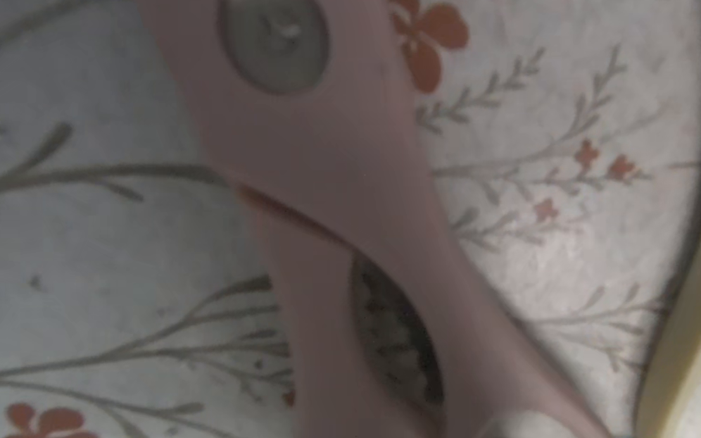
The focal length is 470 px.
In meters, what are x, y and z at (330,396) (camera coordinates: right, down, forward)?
(-0.003, 0.027, 0.077)

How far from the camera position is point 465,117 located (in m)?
0.068

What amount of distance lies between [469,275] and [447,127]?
2.0 cm

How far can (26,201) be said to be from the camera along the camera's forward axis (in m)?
0.076

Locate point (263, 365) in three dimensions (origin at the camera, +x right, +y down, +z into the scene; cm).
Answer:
(-1.4, 2.4, 8.5)

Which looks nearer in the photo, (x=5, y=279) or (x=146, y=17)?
(x=146, y=17)

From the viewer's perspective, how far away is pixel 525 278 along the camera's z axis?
77 mm

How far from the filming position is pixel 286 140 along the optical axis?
0.061 meters

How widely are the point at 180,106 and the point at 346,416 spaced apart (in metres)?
0.050

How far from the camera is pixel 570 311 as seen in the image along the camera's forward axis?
0.259 ft

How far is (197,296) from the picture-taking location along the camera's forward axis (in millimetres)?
80

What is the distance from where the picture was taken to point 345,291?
0.228 feet

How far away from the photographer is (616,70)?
0.064 m

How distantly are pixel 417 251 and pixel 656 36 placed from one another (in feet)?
0.144

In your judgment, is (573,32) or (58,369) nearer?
(573,32)

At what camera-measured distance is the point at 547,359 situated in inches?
3.26

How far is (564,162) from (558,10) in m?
0.020

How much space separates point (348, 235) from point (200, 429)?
0.166 feet

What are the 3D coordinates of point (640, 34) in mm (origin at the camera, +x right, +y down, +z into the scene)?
(41, -24, 62)

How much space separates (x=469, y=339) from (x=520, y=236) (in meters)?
0.018
